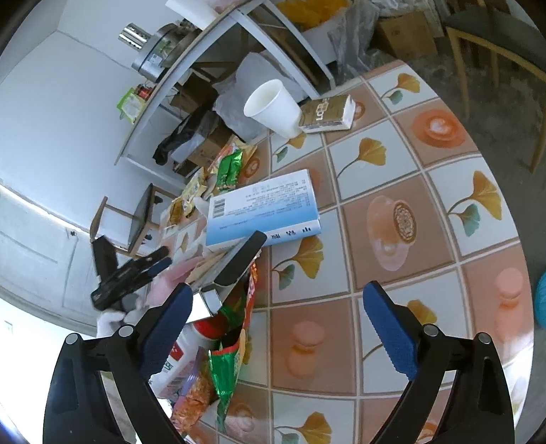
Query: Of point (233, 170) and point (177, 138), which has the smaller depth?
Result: Point (233, 170).
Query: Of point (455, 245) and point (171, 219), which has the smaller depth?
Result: Point (455, 245).
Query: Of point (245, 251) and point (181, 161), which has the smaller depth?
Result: Point (245, 251).
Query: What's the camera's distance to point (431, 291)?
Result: 13.1 cm.
